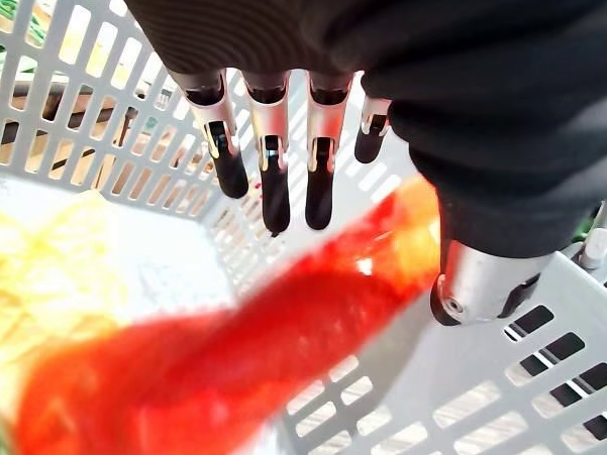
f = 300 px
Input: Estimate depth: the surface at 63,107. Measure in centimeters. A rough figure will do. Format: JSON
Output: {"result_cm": 22}
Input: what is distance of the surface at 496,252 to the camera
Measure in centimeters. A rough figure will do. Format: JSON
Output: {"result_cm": 8}
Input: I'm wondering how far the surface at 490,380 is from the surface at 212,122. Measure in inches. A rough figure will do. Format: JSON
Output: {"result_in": 7}
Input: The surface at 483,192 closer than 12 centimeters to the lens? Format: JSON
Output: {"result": true}
